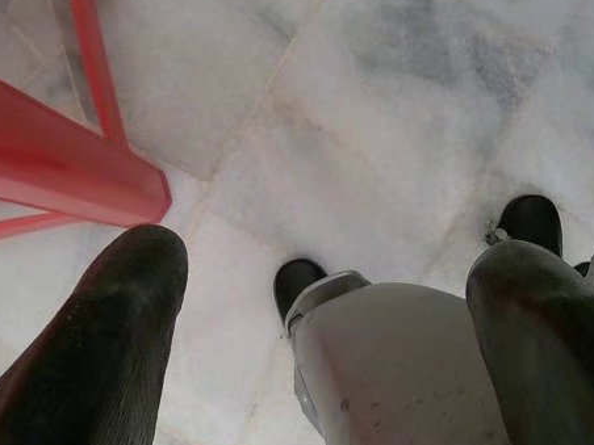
Q1. From where the camera stands, is point (109, 139) or point (398, 168) closer?
(A) point (398, 168)
(B) point (109, 139)
A1. B

Q2. What distance separates point (565, 21) from the camera?
(A) 65 cm
(B) 117 cm
A2. A

Q3. For point (376, 25) and point (12, 95), whose distance to the camera is larger?
(A) point (376, 25)
(B) point (12, 95)
A3. A

